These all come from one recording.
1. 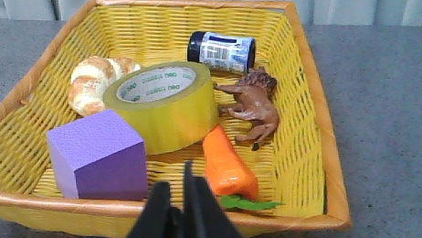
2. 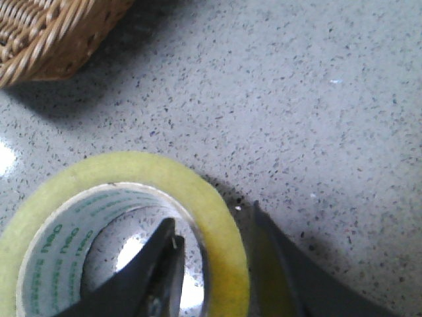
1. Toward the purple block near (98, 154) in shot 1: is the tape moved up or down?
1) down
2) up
1
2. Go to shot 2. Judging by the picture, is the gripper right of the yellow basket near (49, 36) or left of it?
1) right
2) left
1
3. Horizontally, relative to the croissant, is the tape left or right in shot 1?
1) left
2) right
2
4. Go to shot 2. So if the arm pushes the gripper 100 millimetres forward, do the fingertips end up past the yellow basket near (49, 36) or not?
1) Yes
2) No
1
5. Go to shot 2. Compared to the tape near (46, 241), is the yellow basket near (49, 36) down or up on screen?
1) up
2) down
1
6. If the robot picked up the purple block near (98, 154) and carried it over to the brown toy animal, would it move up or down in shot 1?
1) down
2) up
2
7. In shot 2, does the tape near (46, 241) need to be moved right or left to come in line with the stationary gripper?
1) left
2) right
2
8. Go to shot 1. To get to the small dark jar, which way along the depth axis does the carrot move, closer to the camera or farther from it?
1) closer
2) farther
2
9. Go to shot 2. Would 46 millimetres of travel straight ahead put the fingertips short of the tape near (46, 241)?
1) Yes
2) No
2
